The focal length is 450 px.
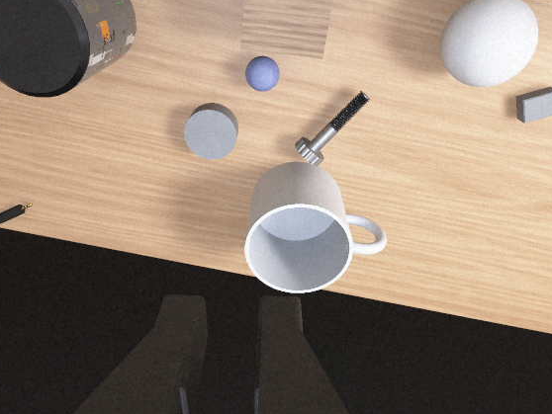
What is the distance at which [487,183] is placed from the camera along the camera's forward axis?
1.429ft

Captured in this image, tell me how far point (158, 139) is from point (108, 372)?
1.426ft

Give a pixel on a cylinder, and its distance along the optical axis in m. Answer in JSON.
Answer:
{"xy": [212, 130], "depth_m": 0.390}

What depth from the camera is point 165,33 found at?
1.217ft

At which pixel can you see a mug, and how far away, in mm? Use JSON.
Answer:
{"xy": [302, 233], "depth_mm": 461}

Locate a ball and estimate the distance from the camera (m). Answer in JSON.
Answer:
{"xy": [262, 73], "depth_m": 0.359}

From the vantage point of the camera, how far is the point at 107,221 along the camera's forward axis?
461 mm

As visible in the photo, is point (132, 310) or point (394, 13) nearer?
point (394, 13)

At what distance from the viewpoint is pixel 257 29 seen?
313 millimetres

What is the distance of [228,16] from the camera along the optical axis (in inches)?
14.34

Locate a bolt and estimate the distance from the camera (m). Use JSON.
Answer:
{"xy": [329, 130], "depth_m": 0.390}

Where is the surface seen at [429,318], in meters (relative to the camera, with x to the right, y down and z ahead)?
(0.335, 0.244, 0.974)

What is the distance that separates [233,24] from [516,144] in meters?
0.278

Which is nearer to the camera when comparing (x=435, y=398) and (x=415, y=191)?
(x=415, y=191)

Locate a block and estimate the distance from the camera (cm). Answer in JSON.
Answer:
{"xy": [288, 13], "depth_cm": 30.8}

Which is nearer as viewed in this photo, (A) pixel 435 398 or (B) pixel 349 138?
(B) pixel 349 138

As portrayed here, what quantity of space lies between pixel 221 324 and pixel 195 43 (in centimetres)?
56.6

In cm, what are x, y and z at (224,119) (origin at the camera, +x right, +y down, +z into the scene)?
(-4.5, -7.6, 38.5)

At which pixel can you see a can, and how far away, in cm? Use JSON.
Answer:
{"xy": [48, 29], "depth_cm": 26.6}

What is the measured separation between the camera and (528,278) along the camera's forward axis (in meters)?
0.491

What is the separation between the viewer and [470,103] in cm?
39.7

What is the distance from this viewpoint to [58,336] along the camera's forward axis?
71.2 cm

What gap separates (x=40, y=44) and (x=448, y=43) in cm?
27.9
